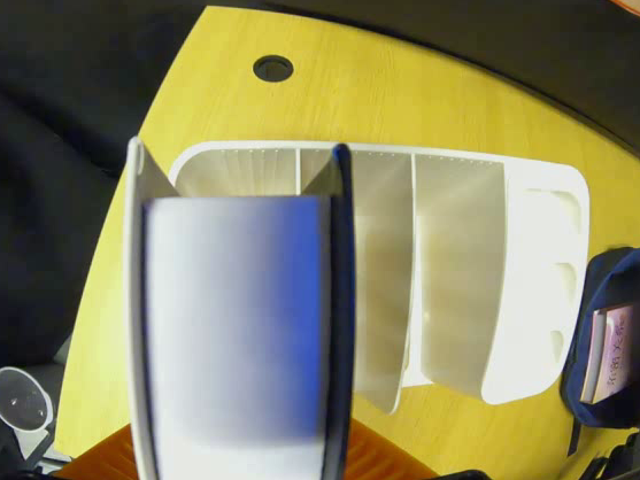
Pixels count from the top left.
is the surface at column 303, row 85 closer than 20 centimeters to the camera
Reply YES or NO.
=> NO
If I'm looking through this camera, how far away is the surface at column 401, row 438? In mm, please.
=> 387 millimeters
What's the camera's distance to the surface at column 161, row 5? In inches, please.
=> 15.2 inches
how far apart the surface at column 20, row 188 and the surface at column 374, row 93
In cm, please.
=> 61.5 centimeters
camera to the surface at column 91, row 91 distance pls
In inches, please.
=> 18.4 inches
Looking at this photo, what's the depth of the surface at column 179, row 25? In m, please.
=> 0.450 meters
